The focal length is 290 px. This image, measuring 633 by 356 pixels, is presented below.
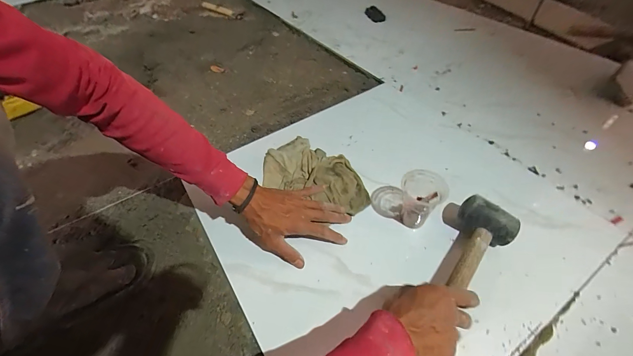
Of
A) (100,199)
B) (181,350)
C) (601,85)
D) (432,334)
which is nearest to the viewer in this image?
(432,334)

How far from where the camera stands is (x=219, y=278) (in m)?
0.476

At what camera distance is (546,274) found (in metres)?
0.445

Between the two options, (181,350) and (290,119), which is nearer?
(181,350)

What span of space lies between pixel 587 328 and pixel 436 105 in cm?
52.4

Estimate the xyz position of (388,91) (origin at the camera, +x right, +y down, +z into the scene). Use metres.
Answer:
(0.200, -0.241, 0.798)

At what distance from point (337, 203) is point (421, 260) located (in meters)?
0.172

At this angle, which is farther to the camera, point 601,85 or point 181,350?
point 601,85

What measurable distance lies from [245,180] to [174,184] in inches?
11.20

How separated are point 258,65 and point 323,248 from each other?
76.5 centimetres

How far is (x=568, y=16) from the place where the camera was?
3.285ft

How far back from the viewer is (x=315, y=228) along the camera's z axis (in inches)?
18.97

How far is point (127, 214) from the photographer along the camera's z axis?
561 mm

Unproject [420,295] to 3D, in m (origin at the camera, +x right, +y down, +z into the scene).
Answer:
(0.128, 0.145, 0.355)

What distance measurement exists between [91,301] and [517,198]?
75.6cm

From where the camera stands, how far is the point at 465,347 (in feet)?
1.281

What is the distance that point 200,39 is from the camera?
1.149 m

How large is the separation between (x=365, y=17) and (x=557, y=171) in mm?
931

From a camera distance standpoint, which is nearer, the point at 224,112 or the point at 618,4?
the point at 224,112

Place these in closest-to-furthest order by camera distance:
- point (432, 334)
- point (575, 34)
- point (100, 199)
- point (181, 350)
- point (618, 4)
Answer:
point (432, 334)
point (181, 350)
point (100, 199)
point (618, 4)
point (575, 34)

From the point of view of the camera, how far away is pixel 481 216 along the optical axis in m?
0.465

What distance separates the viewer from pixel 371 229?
520 mm

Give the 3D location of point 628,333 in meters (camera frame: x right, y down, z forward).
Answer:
(0.429, 0.214, 0.394)
